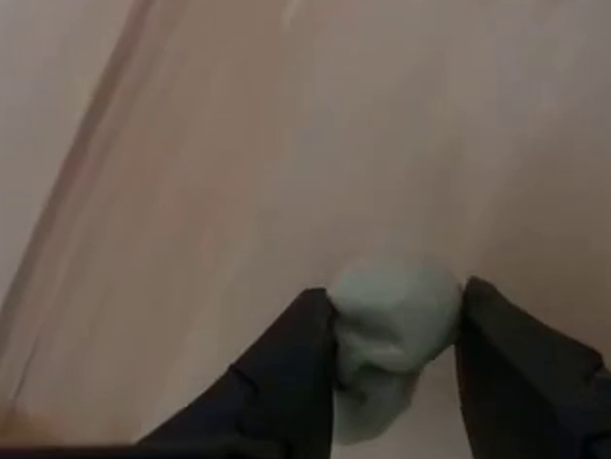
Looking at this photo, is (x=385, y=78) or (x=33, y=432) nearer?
(x=385, y=78)

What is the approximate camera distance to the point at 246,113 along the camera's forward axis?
0.14 metres

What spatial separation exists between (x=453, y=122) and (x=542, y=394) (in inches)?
2.65

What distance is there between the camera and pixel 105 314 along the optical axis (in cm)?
14.7

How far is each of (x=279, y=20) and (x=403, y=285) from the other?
0.215 feet

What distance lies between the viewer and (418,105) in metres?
0.12

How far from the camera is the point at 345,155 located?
12.9 cm

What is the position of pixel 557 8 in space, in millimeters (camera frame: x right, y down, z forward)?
(48, -42, 115)

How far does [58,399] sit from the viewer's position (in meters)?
0.15

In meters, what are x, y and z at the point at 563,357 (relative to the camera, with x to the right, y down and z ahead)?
(0.032, 0.016, 0.075)

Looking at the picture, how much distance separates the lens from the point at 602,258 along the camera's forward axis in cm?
11.5

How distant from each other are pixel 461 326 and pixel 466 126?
0.146 ft

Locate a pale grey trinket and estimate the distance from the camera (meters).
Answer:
(389, 314), 0.098 meters

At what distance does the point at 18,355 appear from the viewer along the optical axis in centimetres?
15.5

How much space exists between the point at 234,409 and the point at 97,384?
0.10 metres

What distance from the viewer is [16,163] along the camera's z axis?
0.15 m

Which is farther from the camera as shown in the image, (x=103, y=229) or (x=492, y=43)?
(x=103, y=229)

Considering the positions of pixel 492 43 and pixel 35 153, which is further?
pixel 35 153
